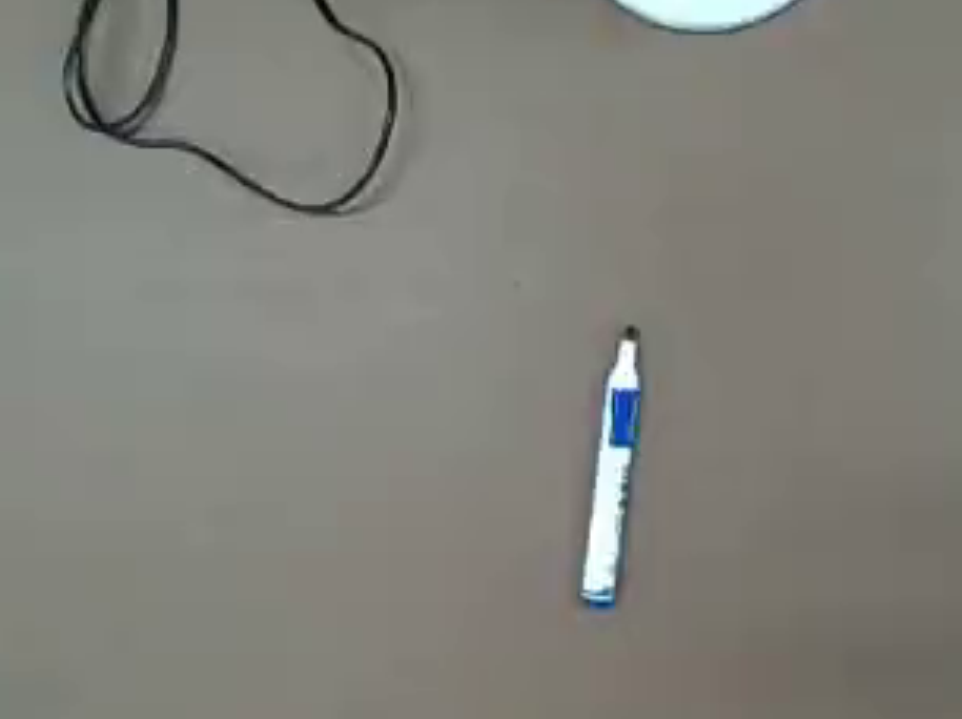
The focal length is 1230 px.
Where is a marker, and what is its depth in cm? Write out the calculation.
Position in the image: (622, 389)
Endpoints: (597, 607), (631, 328)
Apparent size = √((631 − 597)² + (607 − 328)²) = 281 px
Physical size ≈ 13.6 cm
Distance = focal length × physical size / apparent size = 1230 × 13.6 / 281 = 59.5 cm
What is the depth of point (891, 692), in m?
0.607
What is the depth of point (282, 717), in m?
0.619
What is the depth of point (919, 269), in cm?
59.1
